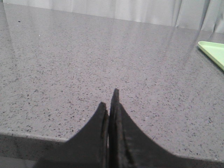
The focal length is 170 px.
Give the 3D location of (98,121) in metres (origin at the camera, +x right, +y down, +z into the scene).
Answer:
(-0.007, 0.023, 0.087)

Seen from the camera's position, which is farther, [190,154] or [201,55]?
[201,55]

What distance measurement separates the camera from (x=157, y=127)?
19.9 centimetres

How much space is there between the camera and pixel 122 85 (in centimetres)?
27.2

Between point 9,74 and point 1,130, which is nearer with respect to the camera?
point 1,130

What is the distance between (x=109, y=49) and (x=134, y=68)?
106mm

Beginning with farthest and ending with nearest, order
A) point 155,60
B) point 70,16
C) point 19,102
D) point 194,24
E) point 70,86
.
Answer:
point 194,24, point 70,16, point 155,60, point 70,86, point 19,102

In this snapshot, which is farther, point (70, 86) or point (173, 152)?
point (70, 86)

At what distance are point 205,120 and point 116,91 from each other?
153 millimetres

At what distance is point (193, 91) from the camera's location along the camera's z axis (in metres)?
0.28

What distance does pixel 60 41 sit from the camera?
409 mm

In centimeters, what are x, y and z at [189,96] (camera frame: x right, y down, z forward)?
(11.9, 3.1, 26.5)

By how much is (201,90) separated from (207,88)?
19 millimetres

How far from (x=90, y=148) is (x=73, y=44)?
0.36 meters

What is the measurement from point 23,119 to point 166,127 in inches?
6.36

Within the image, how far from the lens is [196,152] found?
0.578 feet

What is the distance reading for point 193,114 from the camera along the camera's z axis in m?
0.23

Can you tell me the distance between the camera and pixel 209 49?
0.49 metres

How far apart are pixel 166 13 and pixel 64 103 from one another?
25.09 inches

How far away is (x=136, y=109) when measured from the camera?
8.83 inches

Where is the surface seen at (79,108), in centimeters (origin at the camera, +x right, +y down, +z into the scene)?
(-4.1, 4.0, 21.2)

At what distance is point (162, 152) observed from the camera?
63 millimetres

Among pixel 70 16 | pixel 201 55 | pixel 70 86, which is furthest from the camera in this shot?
pixel 70 16
